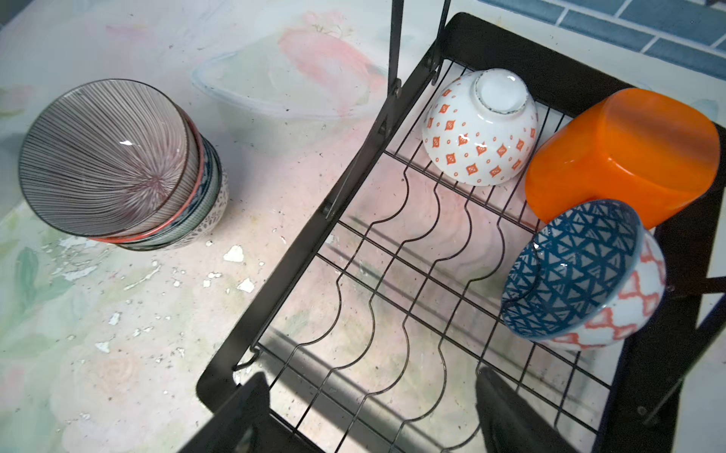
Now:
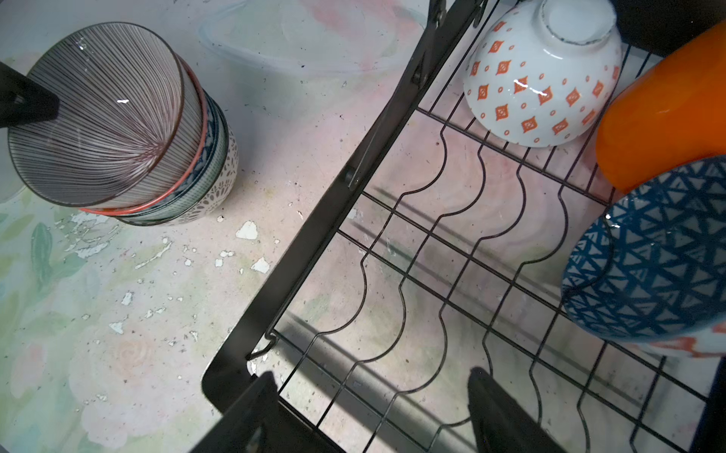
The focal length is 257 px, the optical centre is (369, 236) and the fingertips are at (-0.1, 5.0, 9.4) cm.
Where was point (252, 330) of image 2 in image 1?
[238, 343]
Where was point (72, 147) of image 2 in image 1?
[73, 179]
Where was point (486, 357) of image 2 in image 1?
[442, 361]
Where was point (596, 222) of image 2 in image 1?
[527, 247]
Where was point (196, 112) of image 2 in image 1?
[194, 155]
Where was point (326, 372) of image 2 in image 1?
[305, 379]
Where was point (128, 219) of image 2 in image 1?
[127, 245]
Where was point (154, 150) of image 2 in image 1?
[148, 181]
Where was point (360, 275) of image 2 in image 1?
[336, 292]
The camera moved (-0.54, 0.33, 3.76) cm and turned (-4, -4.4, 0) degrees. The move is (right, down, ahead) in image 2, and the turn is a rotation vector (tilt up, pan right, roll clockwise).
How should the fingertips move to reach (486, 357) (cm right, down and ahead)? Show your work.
Same point in image 1: (442, 361)
Lens distortion: small
With the camera's turn undone = (442, 361) rotated by (4, 4.4, 0) degrees = (461, 342)
Disparity in x = 461 - 486 = -25 px
Pixels from centre = 461 - 369 = 92 px
Depth = (focal length * move right - pixels from centre * move ahead) / disparity = (257 * (-0.54) - 92 * 3.76) / (-25) = (-138.78 - 345.92) / (-25) = -484.7 / (-25) = 19.4 cm
Right of the camera: about 8.8 cm
Down from the camera: about 8.5 cm
From the fingertips = (right, down, depth) - fingertips = (8.8, 8.5, 19.4) - (-0.1, 5.0, 9.4) = (8.9, 3.5, 10.0) cm
If I closed now, would that point be between the fingertips? no
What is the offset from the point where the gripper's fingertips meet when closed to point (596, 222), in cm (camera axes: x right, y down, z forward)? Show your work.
Same point in image 1: (527, 247)
Lens distortion: small
With the camera's turn undone = (527, 247) rotated by (4, 4.4, 0) degrees = (556, 229)
Disparity in x = 556 - 596 = -40 px
Pixels from centre = 556 - 369 = 187 px
Depth = (focal length * move right - pixels from centre * move ahead) / disparity = (257 * (-0.54) - 187 * 3.76) / (-40) = (-138.78 - 703.12) / (-40) = -841.9 / (-40) = 21.0 cm
Right of the camera = (x - centre x) * depth / focal length = (596 - 369) * 21.0 / 257 = 18.5 cm
Down from the camera = (y - centre y) * depth / focal length = (222 - 236) * 21.0 / 257 = -1.1 cm
From the fingertips = (right, down, depth) - fingertips = (18.5, -1.1, 21.0) - (-0.1, 5.0, 9.4) = (18.6, -6.1, 11.6) cm
If I closed now, would that point be between the fingertips? no
